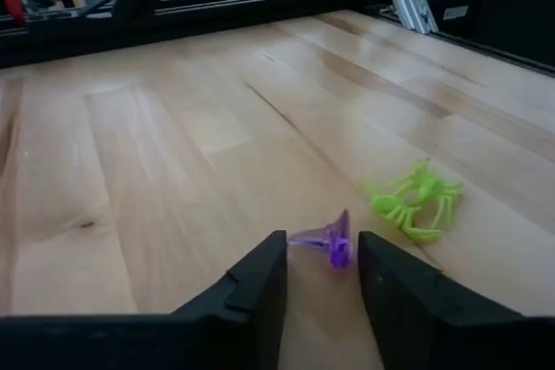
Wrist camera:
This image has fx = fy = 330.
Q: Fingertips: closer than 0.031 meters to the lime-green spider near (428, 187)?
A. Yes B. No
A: B. No
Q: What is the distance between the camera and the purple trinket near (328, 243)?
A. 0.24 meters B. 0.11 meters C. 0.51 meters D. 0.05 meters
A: B. 0.11 meters
